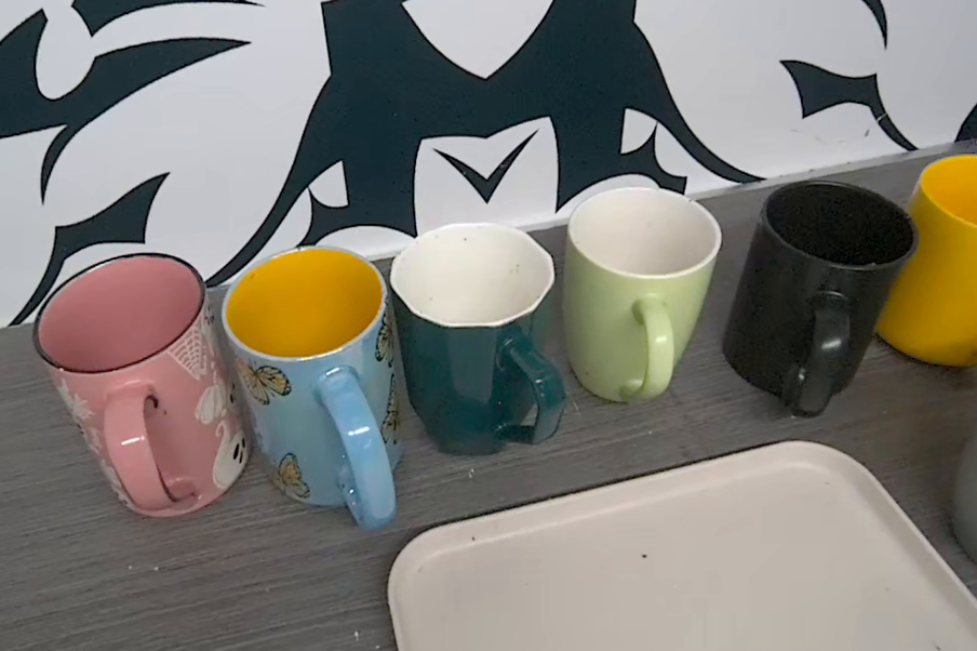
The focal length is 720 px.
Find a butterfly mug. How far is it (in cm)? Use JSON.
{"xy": [309, 322], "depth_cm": 41.4}
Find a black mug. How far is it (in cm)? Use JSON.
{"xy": [864, 231], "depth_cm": 43.7}
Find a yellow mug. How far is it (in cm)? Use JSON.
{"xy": [958, 286], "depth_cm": 41.9}
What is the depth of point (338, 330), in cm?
41.4
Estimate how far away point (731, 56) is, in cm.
57.9
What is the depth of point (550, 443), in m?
0.445
